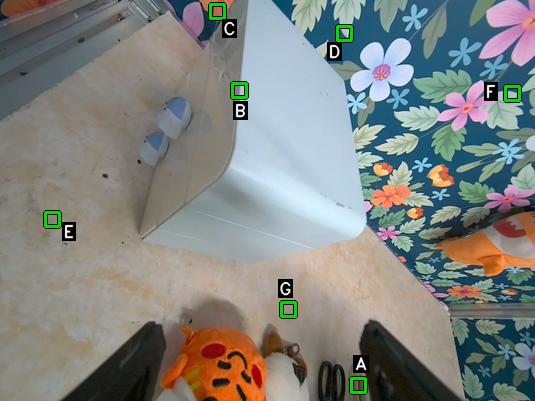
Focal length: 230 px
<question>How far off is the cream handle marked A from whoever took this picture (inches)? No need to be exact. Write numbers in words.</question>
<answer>fourteen inches</answer>
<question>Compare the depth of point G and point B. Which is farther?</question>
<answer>point G</answer>
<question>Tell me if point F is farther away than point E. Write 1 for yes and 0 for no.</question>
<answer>1</answer>
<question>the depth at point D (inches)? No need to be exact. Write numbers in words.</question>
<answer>thirteen inches</answer>
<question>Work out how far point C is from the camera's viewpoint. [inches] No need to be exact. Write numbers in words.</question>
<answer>fourteen inches</answer>
